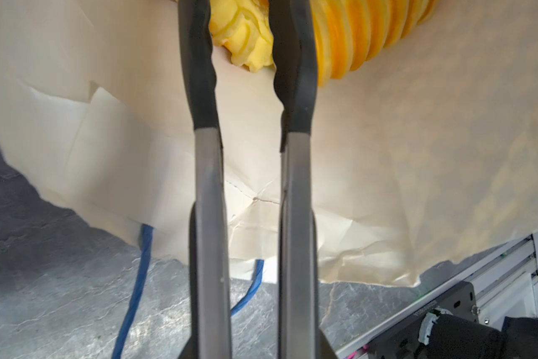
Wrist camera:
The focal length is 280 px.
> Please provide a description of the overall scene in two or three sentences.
A two-jawed gripper with dark tips and grey arms extends over a creased, pale beige sheet lying on a grey surface. Yellow and orange shapes with an uneven surface are visible at the top edge of the view, and blue cord-like strips emerge from beneath the sheet. Some dark and metallic equipment is partly visible in the lower right corner.
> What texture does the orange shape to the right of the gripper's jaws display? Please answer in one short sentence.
It displays a series of rounded, parallel ridges.
> Find the left/right offset of the point at [364, 17] relative to the tips of the gripper. [centimeters]
Right 7.8 centimeters.
> If we only count the gripper's forward direction, how far is the point at [364, 17] from the fingertips? [centimeters]
Roughly 15.0 centimeters.
> As viewed from the wrist camera, by how much is the point at [364, 17] above or below the gripper's line? [centimeters]
Up 9.7 centimeters.
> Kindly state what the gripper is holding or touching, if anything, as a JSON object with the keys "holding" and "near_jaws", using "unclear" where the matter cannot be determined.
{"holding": "unclear", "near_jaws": "yellow and orange material with an uneven surface"}
